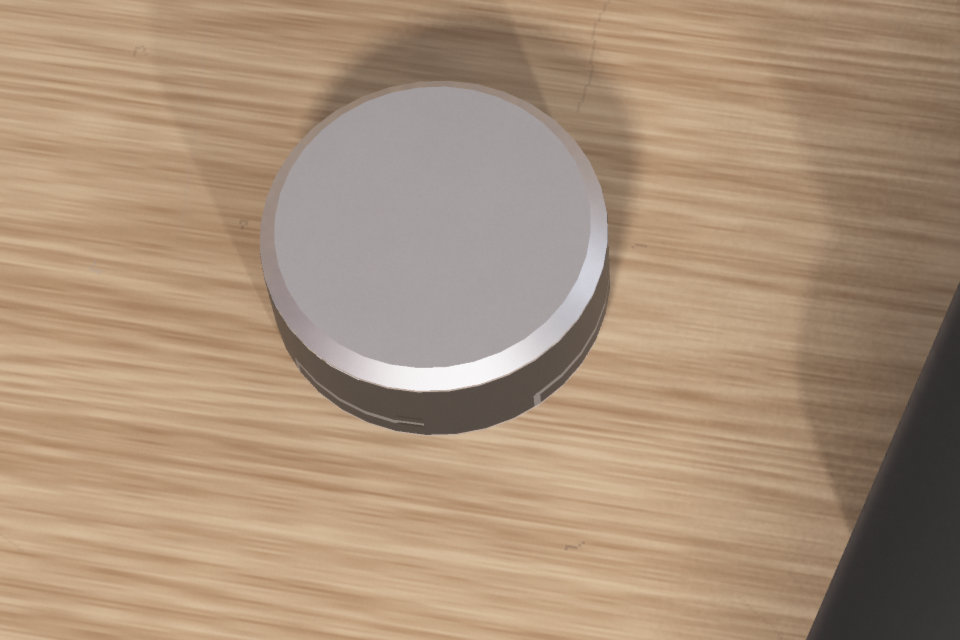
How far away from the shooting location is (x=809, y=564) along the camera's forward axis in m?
0.728

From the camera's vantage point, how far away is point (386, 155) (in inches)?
29.27

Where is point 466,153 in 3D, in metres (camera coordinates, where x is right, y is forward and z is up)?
(-0.003, 0.743, 0.041)

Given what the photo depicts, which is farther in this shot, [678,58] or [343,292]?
[678,58]

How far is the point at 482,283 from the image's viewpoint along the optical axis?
0.727 m

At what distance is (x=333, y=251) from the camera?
733mm

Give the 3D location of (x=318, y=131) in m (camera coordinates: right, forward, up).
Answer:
(-0.040, 0.748, 0.047)

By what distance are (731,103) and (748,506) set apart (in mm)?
112

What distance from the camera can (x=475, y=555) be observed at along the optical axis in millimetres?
734

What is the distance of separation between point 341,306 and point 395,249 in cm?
2.0

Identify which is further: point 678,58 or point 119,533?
point 678,58

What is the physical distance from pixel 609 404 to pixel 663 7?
11.5 cm

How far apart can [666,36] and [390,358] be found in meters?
0.132

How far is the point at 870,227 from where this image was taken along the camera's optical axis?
0.767m

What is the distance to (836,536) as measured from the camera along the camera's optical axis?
0.731 meters

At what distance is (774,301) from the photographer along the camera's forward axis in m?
0.759

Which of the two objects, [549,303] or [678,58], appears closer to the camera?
[549,303]
